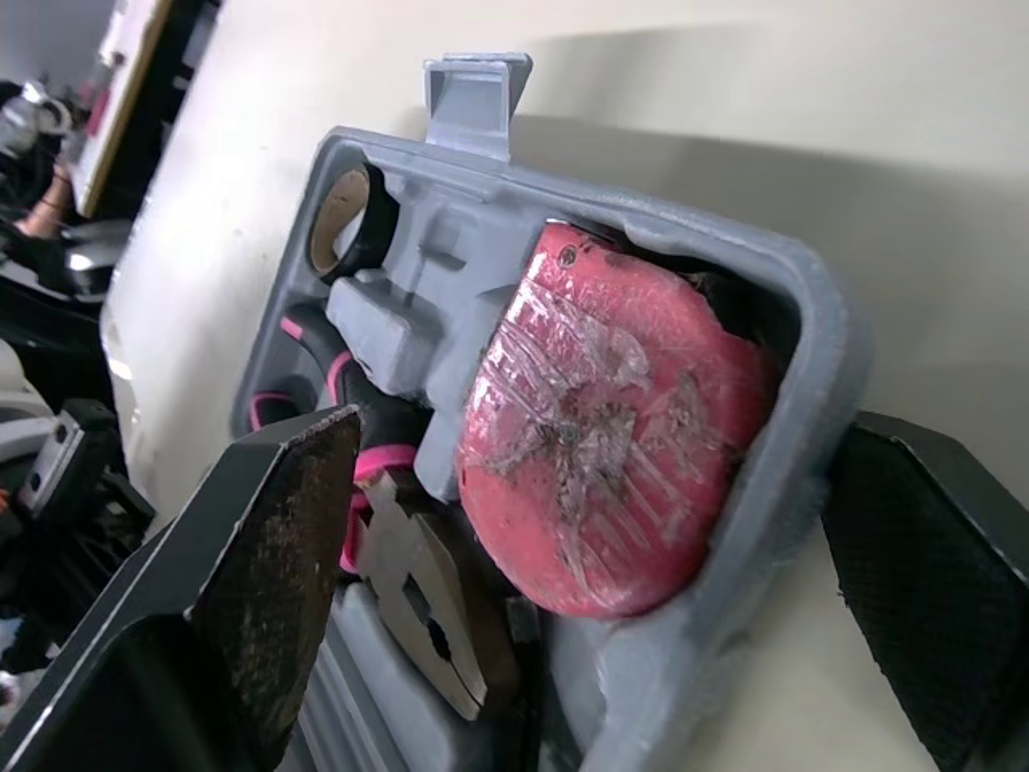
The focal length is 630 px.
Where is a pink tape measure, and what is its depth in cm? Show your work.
Location: (613, 468)
Edge pixels: (529, 595), (678, 275)
Size in the image = √((678 − 529)² + (595 − 275)²) = 353 px
Real size ≈ 5.4 cm
Depth = focal length × real size / size in the image = 630 × 5.4 / 353 = 9.6 cm
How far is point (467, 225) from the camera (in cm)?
14.4
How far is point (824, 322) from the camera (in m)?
0.07
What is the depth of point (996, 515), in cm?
6.2
